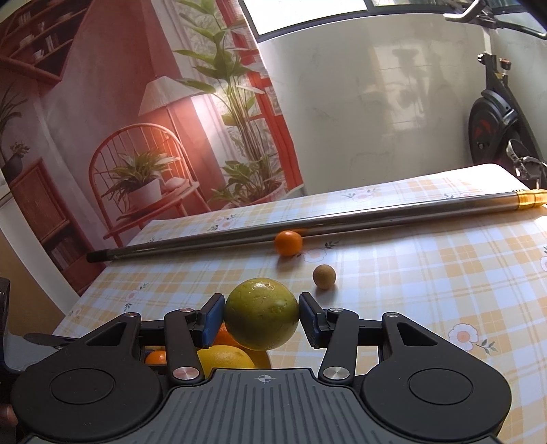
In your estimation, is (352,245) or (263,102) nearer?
(352,245)

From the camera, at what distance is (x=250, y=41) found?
0.910 meters

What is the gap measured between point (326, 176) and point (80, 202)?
4.219 ft

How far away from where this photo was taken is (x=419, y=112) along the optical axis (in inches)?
41.97

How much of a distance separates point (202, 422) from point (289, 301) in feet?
0.300

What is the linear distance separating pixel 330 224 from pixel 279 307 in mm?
256

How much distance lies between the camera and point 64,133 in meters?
0.700

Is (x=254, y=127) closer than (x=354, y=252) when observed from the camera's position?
No

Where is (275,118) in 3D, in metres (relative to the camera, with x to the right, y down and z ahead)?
(0.060, -0.569, 1.107)

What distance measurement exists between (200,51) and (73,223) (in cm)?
89.2

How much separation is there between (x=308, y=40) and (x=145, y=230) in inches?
47.20

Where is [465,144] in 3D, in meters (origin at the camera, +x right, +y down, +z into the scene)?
(1.170, -0.546, 1.049)

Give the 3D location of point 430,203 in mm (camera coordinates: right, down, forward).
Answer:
(232, -50, 296)

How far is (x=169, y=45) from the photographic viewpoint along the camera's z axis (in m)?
0.764

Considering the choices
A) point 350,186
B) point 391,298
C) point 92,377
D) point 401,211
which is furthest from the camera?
point 350,186

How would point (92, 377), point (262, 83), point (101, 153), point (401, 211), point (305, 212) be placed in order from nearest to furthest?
point (92, 377) → point (401, 211) → point (305, 212) → point (101, 153) → point (262, 83)

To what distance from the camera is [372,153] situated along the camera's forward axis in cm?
129.8

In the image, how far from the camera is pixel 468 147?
1046mm

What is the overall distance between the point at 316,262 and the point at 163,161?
851mm

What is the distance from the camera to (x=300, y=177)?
1.296 meters

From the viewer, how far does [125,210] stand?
0.940m

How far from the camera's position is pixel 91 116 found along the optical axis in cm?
73.6

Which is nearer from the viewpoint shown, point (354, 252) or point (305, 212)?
point (354, 252)
